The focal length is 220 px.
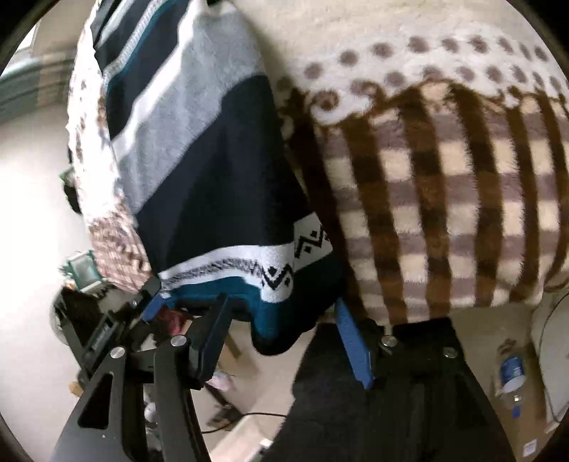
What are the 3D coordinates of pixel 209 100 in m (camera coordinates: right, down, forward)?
(-0.051, -0.096, 0.120)

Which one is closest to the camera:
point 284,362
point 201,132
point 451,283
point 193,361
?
point 193,361

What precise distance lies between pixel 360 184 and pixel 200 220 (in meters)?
0.118

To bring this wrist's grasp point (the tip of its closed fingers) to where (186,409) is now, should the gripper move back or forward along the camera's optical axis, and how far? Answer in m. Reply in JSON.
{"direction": "back", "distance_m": 0.084}

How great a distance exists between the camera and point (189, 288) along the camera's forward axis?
204 mm

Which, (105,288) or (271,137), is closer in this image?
(271,137)

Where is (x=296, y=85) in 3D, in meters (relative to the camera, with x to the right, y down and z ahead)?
(0.007, -0.095, 0.109)

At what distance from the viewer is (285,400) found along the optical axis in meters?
1.363

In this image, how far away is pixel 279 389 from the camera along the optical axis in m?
1.328

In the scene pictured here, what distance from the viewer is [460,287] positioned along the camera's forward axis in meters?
0.101

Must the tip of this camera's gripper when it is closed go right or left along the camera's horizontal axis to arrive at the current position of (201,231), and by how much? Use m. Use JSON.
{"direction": "left", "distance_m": 0.067}

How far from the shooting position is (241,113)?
10.5cm

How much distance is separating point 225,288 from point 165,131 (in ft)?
0.493

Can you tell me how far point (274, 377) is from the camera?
4.236ft

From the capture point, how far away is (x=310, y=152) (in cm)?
12.3

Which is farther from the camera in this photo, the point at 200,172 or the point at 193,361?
the point at 200,172

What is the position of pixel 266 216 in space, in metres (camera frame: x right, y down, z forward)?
(-0.009, -0.012, 0.110)

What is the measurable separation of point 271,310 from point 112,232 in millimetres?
446

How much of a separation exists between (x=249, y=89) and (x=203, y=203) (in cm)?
8.8

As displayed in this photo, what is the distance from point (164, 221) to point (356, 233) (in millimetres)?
176

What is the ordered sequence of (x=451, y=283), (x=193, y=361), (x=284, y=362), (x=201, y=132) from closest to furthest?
(x=193, y=361) < (x=451, y=283) < (x=201, y=132) < (x=284, y=362)

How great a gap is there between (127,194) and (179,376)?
26.3 centimetres

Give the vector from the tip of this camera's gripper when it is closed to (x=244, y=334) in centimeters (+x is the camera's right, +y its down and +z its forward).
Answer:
(-24.5, 52.9, 111.0)

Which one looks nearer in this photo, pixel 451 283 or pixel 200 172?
pixel 451 283

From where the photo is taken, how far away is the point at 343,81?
0.095 m

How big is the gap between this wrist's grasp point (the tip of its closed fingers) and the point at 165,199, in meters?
0.147

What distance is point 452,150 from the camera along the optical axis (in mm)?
78
